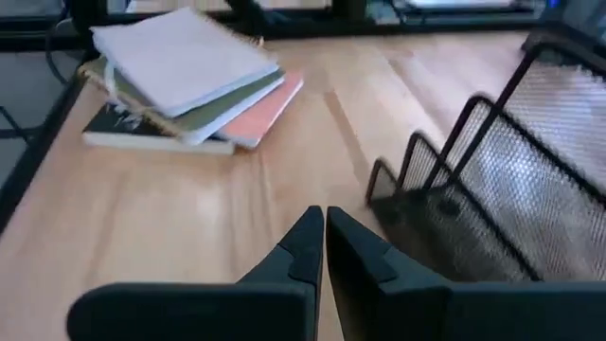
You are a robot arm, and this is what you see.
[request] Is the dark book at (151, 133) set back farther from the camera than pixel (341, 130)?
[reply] Nope
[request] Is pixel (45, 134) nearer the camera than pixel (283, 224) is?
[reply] Nope
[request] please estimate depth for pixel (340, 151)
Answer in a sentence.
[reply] Its depth is about 30.0 cm.
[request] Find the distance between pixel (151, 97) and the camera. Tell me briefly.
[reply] Roughly 26.7 cm from the viewpoint.
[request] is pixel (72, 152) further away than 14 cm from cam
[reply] Yep
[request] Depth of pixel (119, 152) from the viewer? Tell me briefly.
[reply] About 28.2 cm.
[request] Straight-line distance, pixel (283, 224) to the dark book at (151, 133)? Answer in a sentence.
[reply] It's about 14.7 cm.
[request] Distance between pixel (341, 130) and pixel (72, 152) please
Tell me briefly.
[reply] Straight line: 25.6 cm.
